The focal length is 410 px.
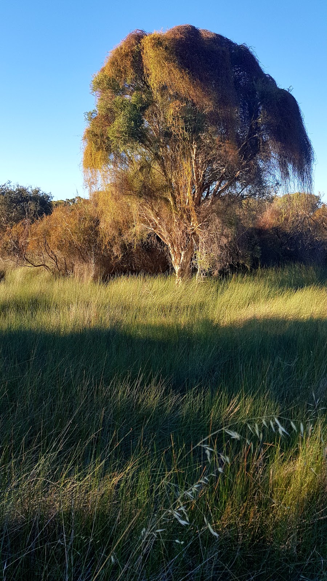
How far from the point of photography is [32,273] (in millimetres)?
14109

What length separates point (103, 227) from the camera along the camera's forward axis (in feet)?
42.0

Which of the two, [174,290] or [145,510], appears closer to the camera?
[145,510]

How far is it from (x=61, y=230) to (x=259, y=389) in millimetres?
10930

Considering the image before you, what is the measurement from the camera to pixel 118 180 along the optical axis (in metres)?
11.2

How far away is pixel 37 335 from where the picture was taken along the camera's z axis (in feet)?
18.7

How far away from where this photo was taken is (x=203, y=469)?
9.36ft

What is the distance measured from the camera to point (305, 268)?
1431 cm

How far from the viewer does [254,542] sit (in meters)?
2.26

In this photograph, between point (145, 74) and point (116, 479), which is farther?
point (145, 74)

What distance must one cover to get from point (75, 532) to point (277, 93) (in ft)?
36.7

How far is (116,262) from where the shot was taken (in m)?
13.8

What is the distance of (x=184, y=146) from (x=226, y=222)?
7.50ft

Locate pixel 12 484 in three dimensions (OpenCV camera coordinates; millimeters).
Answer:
(-850, 1098, 2340)

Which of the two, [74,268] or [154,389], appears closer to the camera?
[154,389]

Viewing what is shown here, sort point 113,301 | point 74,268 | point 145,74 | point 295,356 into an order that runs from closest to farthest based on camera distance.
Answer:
point 295,356 < point 113,301 < point 145,74 < point 74,268

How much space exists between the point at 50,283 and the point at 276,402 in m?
8.70

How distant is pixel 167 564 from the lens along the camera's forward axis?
2.00 meters

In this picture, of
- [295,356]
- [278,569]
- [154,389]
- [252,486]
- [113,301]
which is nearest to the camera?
[278,569]

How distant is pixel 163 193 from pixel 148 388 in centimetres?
828

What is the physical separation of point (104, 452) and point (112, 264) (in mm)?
11265

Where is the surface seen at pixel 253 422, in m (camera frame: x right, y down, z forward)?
(0.73, 1.08, 3.40)

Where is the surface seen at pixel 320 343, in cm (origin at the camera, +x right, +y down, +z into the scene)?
(220, 74, 582)
